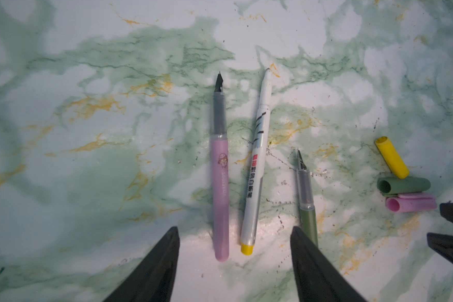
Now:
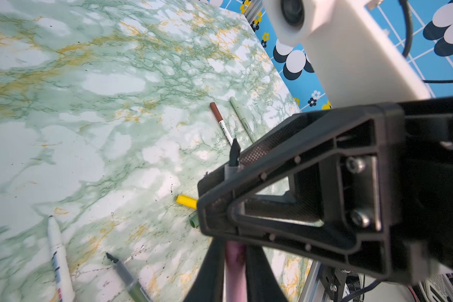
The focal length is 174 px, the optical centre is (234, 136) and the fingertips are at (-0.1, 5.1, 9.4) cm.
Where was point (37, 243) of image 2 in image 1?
[249, 92]
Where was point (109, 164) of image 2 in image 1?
[330, 44]
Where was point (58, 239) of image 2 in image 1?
[269, 100]
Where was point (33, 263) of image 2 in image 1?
[241, 111]
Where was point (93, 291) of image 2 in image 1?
[272, 181]
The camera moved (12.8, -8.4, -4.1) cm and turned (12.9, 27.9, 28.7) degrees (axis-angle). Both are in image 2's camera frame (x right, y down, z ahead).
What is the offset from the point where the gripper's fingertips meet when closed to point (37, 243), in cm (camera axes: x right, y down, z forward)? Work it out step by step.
Same point in image 1: (249, 92)
Lens distortion: small
Without the rotation = (249, 92) rotated by (-12.9, -27.9, -28.7) degrees = (149, 149)
Parallax in x = 149 - 37 = 112 px
Pixels from centre = 149 - 234 = -85 px
Depth = (focal length × move right - pixels from centre × move ahead) / parallax = (174 × 12.8 - (-85) × (-4.1)) / 112 = (2227.2 - 348.5) / 112 = 1878.7 / 112 = 16.8 cm
Right of the camera ≈ -19.0 cm
Down from the camera ≈ 9.7 cm
From the fingertips = (right, down, depth) - fingertips = (-19.0, 9.7, 16.8) - (-0.1, 5.1, 9.4) = (-18.9, 4.6, 7.4) cm
If I closed now, would that point be between the fingertips? no
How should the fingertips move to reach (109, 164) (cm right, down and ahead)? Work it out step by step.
Same point in image 1: (330, 44)
Lens distortion: small
Without the rotation = (330, 44) rotated by (-12.9, -27.9, -28.7) degrees = (199, 84)
Parallax in x = 199 - 109 = 90 px
Pixels from centre = 199 - 234 = -35 px
Depth = (focal length × move right - pixels from centre × move ahead) / parallax = (174 × 12.8 - (-35) × (-4.1)) / 90 = (2227.2 - 143.5) / 90 = 2083.7 / 90 = 23.2 cm
Right of the camera ≈ -16.8 cm
Down from the camera ≈ 3.6 cm
From the fingertips = (right, down, depth) - fingertips = (-16.8, 3.6, 23.2) - (-0.1, 5.1, 9.4) = (-16.7, -1.5, 13.8) cm
If I closed now, would that point be between the fingertips? no
